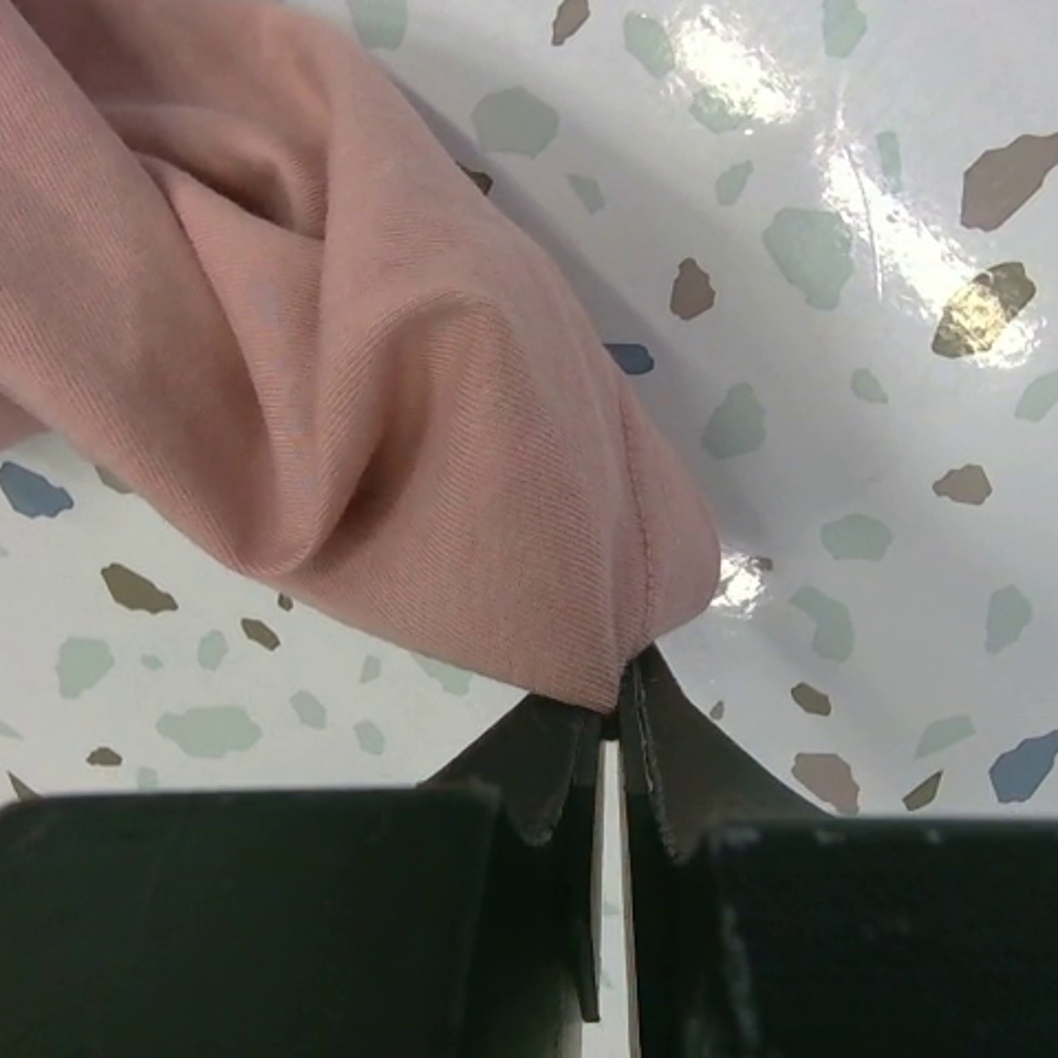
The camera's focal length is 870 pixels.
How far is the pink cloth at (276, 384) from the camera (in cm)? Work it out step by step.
Physical span ≈ 8.9 cm
Endpoints: (222, 561), (376, 66)
Span in pixels = √((376 - 222)² + (561 - 66)²) = 518 px
Distance from the camera = focal length · physical span / span in pixels = 870 · 8.9 / 518 = 14.9 cm
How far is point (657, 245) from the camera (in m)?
0.164
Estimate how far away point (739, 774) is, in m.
0.085
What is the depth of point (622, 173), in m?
0.160
